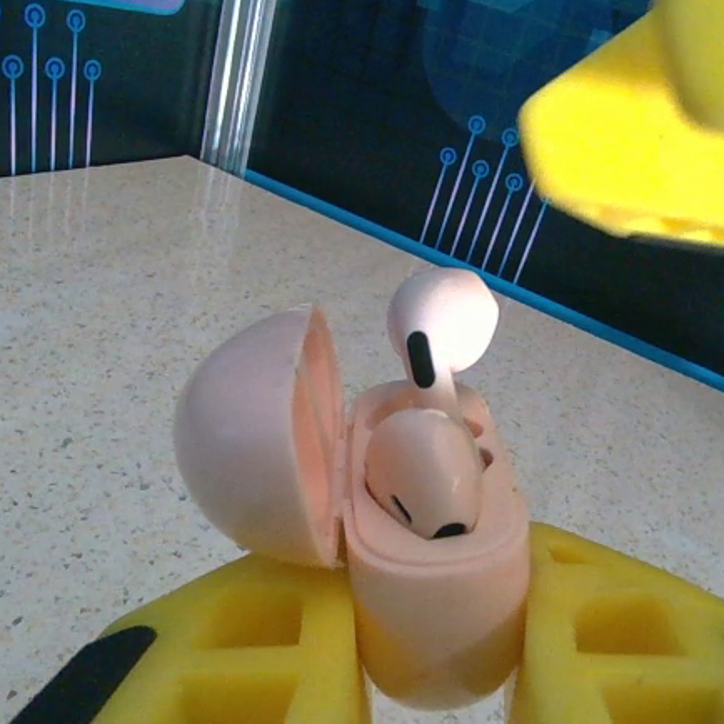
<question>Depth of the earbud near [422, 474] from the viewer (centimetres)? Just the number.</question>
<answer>6.7</answer>
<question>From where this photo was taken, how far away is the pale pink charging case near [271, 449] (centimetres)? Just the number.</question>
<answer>6.2</answer>
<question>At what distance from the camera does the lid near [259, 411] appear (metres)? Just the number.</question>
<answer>0.064</answer>
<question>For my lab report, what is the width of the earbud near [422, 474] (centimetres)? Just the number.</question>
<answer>1.2</answer>
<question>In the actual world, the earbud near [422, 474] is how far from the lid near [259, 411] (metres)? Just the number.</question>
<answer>0.018</answer>
